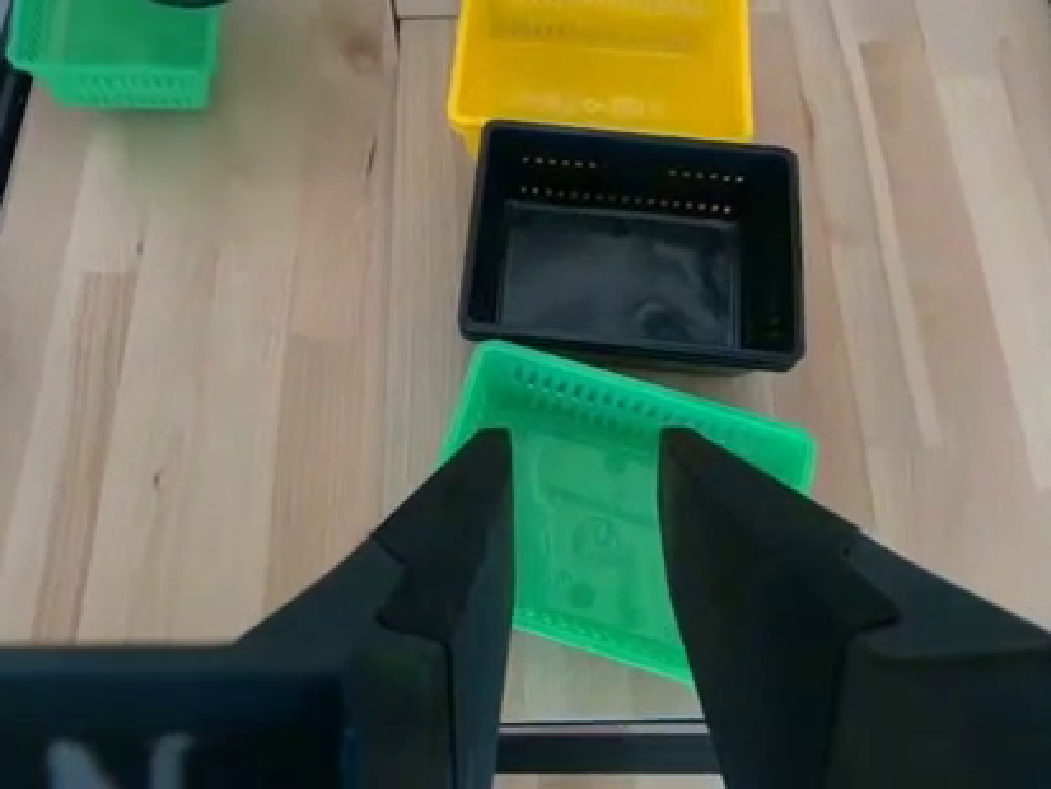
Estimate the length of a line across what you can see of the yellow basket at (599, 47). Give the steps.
Real size ≈ 15.3 cm
Opposite edges: (456, 54), (746, 54)
Size in pixels = 746 - 456 = 290 px
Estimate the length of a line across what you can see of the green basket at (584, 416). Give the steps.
Real size ≈ 12.5 cm
Opposite edges: (569, 645), (653, 386)
Size in pixels = √((653 - 569)² + (645 - 386)²) = 272 px
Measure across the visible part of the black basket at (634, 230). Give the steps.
Real size ≈ 11.0 cm
Opposite edges: (628, 361), (649, 138)
Size in pixels = √((649 - 628)² + (361 - 138)²) = 224 px
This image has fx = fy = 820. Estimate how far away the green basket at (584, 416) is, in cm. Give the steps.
Distance = focal length × real size / size in pixels = 820 × 12.5 / 272 = 37.7 cm
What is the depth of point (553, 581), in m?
0.403
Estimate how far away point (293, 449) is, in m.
0.447
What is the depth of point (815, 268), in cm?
49.5
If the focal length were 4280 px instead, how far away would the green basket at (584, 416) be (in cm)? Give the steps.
Distance = focal length × real size / size in pixels = 4280 × 12.5 / 272 = 196.7 cm
